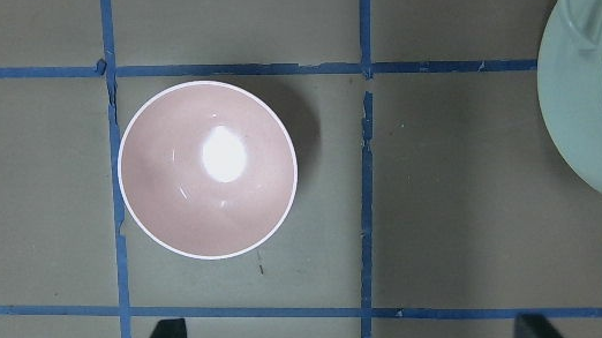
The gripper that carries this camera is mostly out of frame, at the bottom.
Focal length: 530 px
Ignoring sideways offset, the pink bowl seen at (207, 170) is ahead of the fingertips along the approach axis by three hundred forty millimetres.
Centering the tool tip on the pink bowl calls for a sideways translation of one hundred five millimetres to the left.
